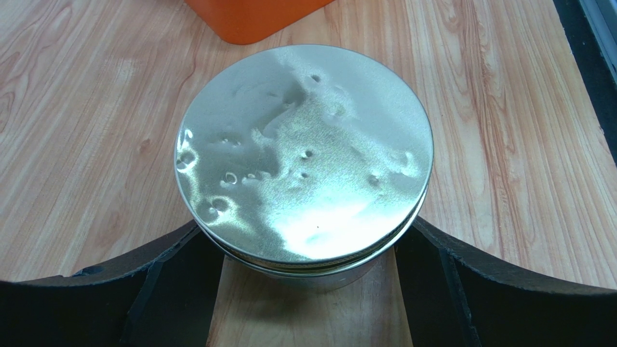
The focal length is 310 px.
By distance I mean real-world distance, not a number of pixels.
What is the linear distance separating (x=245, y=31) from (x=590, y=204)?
22.1cm

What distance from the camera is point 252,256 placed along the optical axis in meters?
0.083

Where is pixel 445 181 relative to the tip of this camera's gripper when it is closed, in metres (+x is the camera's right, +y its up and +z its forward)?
(0.071, 0.016, 0.016)

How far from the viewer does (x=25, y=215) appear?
162mm

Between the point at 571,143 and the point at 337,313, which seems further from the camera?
the point at 571,143

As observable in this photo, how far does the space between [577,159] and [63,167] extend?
0.935 feet

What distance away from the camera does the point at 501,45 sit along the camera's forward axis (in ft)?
0.685

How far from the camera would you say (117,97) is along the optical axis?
0.644 ft

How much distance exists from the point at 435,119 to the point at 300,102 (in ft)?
0.362

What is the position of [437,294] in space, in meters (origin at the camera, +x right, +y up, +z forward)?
(0.039, -0.037, 0.096)

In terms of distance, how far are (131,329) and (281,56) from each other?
0.095 m

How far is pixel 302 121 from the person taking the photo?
100 millimetres

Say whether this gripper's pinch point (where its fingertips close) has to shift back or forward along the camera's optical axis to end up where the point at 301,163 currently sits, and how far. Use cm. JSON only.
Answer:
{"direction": "back", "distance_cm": 5.6}

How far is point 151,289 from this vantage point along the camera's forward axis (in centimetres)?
7.8

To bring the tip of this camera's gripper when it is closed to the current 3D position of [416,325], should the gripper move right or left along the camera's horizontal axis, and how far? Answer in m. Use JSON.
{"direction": "right", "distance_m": 0.039}

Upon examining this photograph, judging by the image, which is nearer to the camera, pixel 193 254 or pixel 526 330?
pixel 526 330

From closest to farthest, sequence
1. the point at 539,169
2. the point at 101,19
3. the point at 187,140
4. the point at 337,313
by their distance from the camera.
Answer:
the point at 187,140 < the point at 337,313 < the point at 539,169 < the point at 101,19

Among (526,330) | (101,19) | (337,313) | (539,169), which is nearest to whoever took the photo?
(526,330)

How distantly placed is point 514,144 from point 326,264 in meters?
0.148

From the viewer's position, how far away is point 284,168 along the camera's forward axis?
0.093 metres

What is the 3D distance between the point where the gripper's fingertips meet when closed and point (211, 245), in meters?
0.048

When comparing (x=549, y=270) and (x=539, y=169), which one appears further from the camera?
(x=539, y=169)

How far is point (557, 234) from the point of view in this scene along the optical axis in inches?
5.94

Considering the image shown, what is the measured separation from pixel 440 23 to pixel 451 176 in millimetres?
122

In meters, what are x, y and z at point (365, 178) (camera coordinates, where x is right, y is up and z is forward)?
(0.015, -0.001, 0.091)

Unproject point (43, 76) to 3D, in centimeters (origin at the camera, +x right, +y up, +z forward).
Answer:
(-17.9, 6.6, 20.6)

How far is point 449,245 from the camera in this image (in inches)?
3.82
